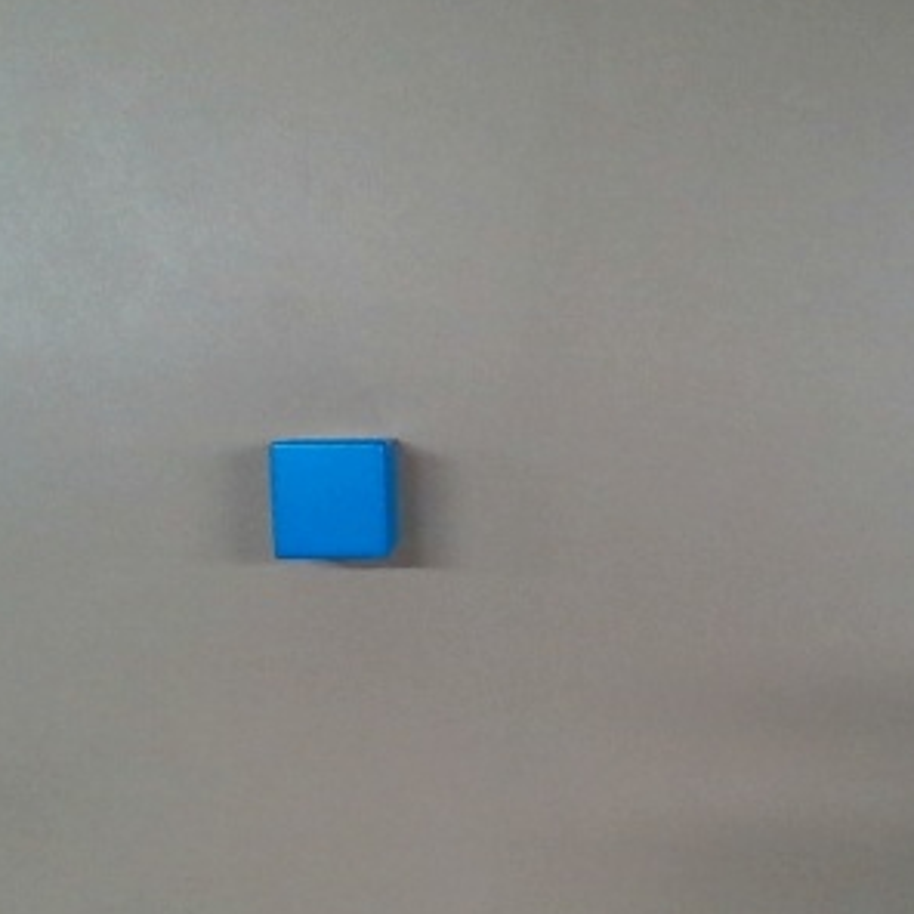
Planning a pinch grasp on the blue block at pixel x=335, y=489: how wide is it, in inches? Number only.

2.0

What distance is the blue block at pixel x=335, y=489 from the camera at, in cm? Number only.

50.5

